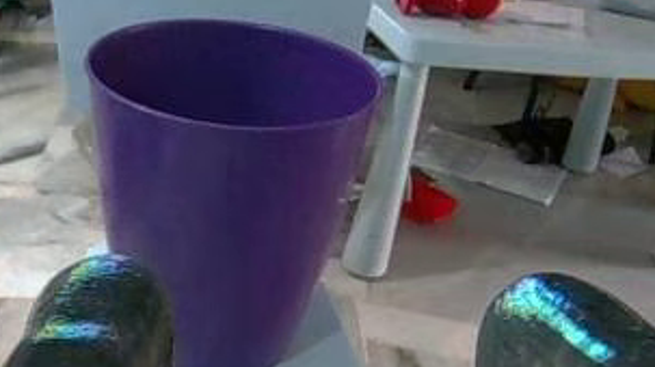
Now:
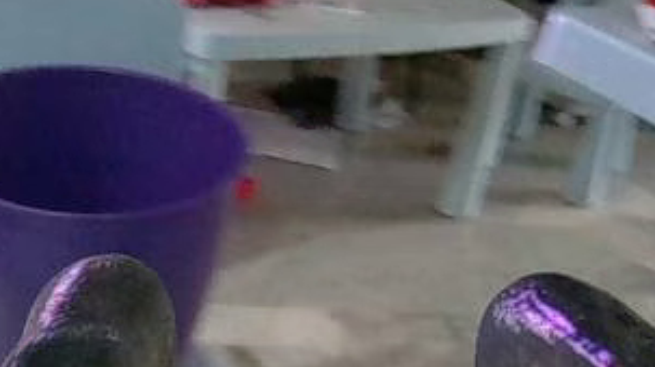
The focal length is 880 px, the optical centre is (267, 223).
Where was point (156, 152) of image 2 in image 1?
[312, 111]
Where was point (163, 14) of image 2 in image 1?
out of view
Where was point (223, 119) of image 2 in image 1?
[372, 79]
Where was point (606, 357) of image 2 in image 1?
on the gripper
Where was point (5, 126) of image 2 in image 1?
[180, 70]
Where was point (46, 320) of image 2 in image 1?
on the gripper
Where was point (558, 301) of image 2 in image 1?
on the gripper
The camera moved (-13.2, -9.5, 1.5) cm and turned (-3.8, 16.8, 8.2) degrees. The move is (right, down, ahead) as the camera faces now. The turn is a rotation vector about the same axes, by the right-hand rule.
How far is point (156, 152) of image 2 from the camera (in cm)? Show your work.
In image 1: (312, 111)
Lens distortion: small
Corrected for the turn = (312, 111) rotated by (3.8, -16.8, -8.2) degrees = (28, 60)
Shift in x = 28 − 156 = -128 px
Pixels from centre = 28 − 267 = -239 px
Depth = (focal length × move right − pixels from centre × move ahead) / shift = (880 × (-13.2) − (-239) × 1.5) / (-128) = (-11616 − (-358.5)) / (-128) = -11257.5 / (-128) = 87.9 cm
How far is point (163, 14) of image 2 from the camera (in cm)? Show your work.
In image 1: out of view, so can't triangulate
Depth ≈ 95.4 cm
